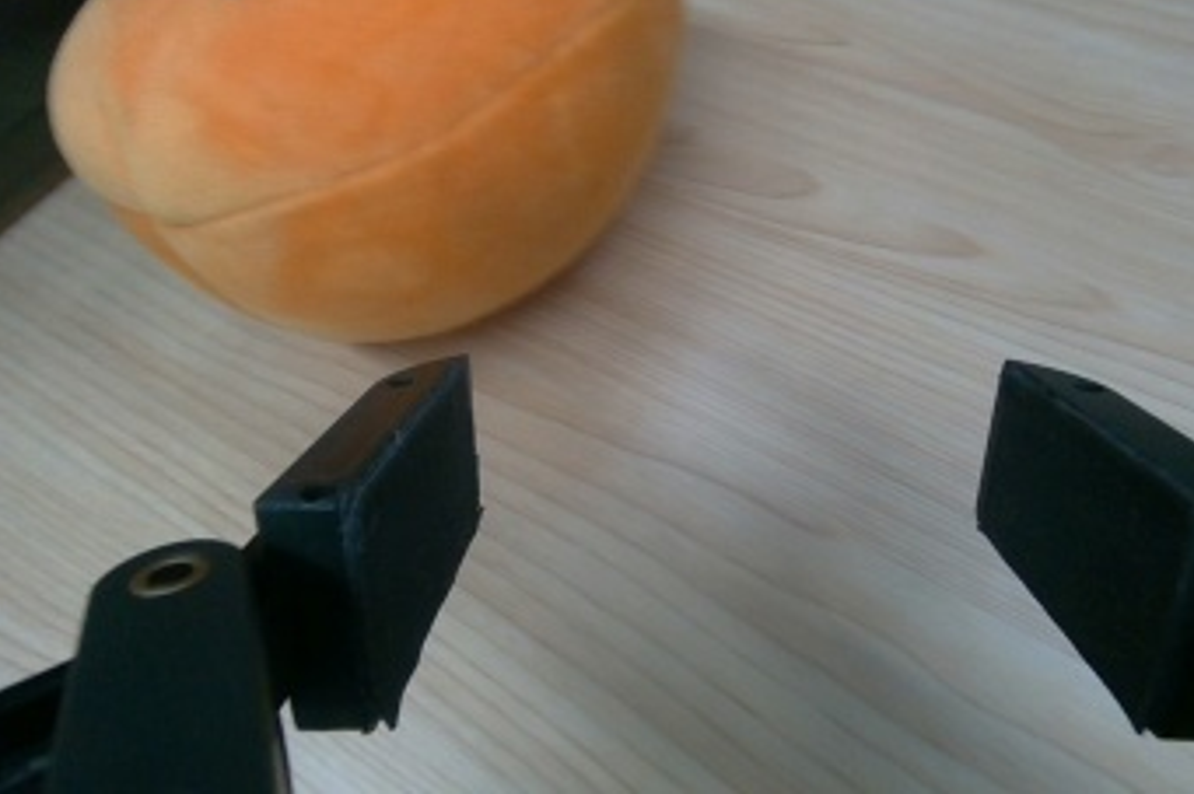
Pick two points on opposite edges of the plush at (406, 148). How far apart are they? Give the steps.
Physical size ≈ 12.8 cm
Opposite edges: (61, 148), (649, 148)
Size in pixels = 649 − 61 = 588 px
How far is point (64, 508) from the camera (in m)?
0.190
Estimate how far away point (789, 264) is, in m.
0.214
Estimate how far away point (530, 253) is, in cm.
17.8
